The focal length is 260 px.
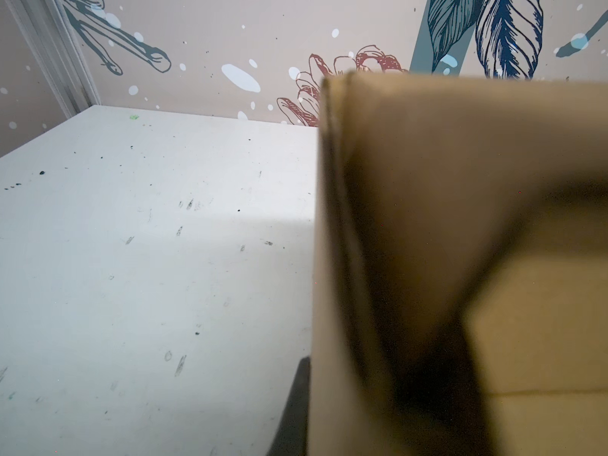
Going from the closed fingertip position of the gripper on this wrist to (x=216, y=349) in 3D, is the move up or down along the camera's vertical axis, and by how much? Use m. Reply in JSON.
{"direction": "down", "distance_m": 0.026}

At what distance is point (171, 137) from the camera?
374 millimetres

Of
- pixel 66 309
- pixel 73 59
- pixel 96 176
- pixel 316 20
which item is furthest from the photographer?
pixel 73 59

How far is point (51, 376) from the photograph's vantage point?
16.1cm

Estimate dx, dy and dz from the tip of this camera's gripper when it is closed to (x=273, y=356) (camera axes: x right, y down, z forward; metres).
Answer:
(-0.025, 0.031, 0.077)

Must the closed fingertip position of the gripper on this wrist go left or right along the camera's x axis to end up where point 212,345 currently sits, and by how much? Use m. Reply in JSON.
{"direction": "left", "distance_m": 0.066}

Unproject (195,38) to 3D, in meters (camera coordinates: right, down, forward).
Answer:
(-0.167, -0.277, 0.405)

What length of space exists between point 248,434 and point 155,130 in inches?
15.25

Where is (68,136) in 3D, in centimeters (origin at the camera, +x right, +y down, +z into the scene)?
(-31.3, -11.5, 36.0)

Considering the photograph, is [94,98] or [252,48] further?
[94,98]

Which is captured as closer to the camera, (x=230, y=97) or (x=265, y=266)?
(x=265, y=266)

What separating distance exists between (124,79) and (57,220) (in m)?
0.310

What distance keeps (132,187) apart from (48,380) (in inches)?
7.29

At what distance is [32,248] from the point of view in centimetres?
22.6

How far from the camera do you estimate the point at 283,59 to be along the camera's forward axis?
1.357ft

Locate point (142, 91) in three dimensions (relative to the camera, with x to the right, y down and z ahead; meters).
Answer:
(-0.277, -0.222, 0.456)

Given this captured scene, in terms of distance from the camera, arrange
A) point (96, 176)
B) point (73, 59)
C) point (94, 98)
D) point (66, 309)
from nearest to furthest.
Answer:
point (66, 309) < point (96, 176) < point (73, 59) < point (94, 98)

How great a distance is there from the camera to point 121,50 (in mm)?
420

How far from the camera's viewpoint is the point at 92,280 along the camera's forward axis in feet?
0.682

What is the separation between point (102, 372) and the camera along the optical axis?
163 millimetres

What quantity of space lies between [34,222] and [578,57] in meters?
0.743

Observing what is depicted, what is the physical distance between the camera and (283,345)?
178 millimetres

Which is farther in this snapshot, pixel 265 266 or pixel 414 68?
pixel 414 68

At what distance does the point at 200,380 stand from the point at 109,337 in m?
0.070

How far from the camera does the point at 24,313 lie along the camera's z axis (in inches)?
7.40

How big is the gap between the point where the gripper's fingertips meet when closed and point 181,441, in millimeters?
101

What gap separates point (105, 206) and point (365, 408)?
286 mm
